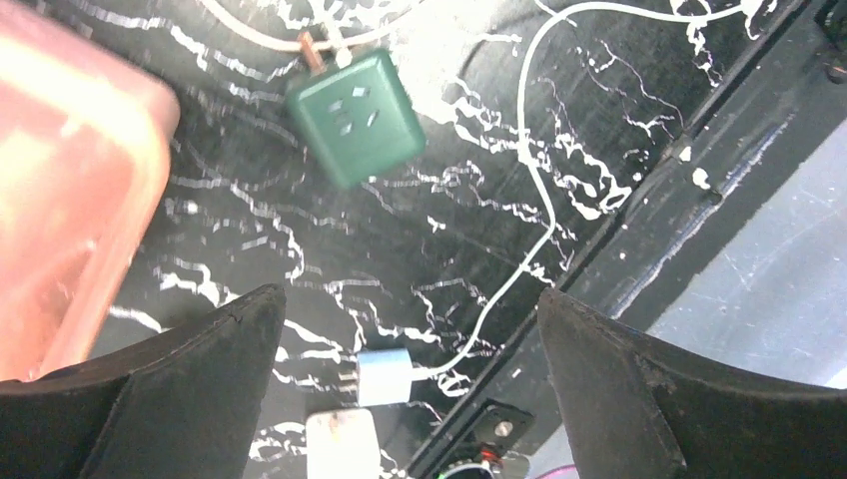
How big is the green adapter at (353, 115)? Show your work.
Actual span ≈ 5.7 cm
Edge pixels: (331, 66), (380, 173)
Apparent span = √((380 − 331)² + (173 − 66)²) = 118 px
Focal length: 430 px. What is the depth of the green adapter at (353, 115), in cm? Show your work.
Distance from the camera = focal length × actual span ÷ apparent span = 430 × 5.7 ÷ 118 = 20.8 cm
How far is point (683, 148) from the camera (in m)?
0.345
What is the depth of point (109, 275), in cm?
16.4
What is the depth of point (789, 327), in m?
0.504
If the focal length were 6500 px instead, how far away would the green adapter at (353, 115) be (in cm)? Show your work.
Distance from the camera = focal length × actual span ÷ apparent span = 6500 × 5.7 ÷ 118 = 314.0 cm
